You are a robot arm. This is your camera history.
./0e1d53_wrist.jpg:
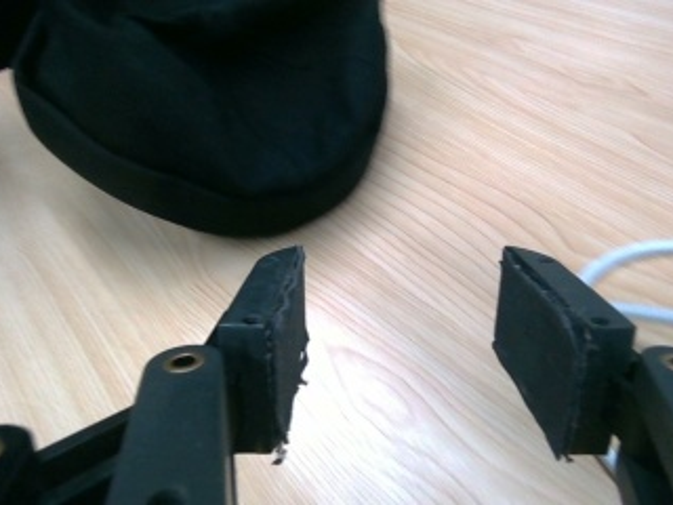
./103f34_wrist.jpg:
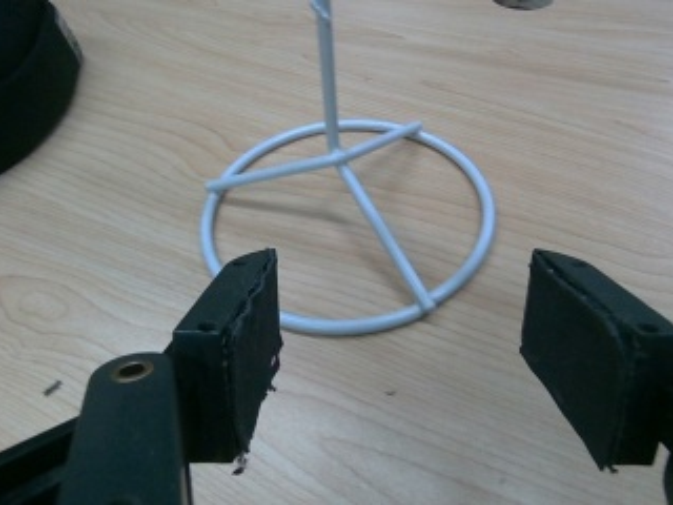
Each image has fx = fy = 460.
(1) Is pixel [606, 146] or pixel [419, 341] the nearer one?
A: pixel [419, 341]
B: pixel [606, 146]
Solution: A
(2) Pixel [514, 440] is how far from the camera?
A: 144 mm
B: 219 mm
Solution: A
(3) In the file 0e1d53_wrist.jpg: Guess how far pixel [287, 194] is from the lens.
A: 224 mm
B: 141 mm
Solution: A
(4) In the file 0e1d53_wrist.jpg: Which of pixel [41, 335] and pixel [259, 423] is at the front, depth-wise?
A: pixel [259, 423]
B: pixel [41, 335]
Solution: A
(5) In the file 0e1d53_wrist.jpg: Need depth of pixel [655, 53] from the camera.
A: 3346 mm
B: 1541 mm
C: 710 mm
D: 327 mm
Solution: D
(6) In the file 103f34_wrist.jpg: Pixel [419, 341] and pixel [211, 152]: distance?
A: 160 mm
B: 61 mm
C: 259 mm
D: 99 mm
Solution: A
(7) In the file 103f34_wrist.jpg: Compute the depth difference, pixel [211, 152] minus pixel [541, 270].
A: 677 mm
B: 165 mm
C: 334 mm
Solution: B
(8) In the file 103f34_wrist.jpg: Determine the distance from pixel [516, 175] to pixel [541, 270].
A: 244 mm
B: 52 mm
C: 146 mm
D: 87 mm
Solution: C
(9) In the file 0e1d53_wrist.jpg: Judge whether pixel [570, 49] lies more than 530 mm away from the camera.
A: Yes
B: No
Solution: B
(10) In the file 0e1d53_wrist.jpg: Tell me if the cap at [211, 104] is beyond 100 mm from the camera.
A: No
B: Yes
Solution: B
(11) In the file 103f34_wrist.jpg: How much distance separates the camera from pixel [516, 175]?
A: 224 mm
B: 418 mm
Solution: A
